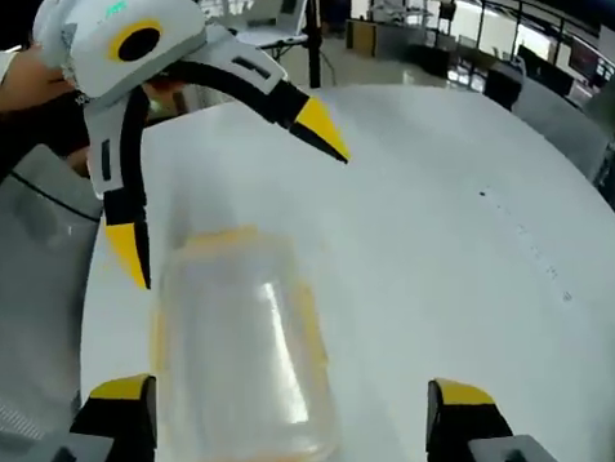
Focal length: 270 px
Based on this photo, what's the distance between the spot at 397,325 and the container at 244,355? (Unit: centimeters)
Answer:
Just about 14.4cm.
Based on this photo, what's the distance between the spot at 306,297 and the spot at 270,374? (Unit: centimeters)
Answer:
Just about 8.2cm.
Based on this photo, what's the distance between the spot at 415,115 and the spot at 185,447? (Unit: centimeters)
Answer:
Just about 70.8cm.
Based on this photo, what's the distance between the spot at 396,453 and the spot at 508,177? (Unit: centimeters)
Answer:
Just about 50.2cm.
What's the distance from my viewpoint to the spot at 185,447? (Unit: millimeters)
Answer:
The depth is 156mm.
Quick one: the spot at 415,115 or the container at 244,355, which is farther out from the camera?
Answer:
That's the spot at 415,115.
